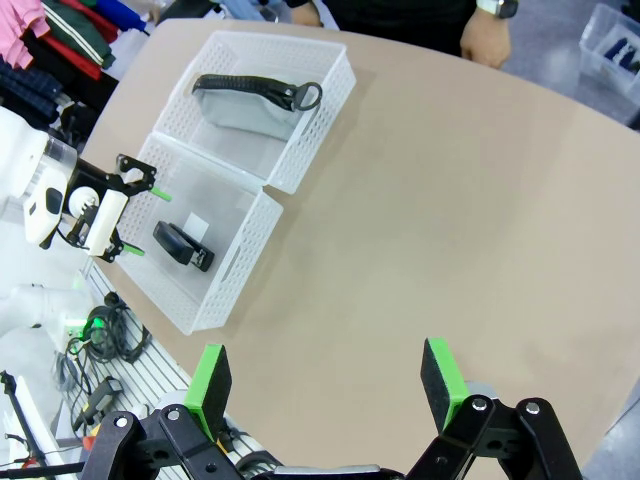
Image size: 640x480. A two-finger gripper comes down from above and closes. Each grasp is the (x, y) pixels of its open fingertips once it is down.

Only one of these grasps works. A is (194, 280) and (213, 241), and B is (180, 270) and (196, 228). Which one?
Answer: B

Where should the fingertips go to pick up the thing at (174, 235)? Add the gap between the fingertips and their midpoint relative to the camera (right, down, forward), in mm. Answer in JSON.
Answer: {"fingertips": [[170, 260], [197, 231]], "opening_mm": 70, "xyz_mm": [-212, -1, 535]}

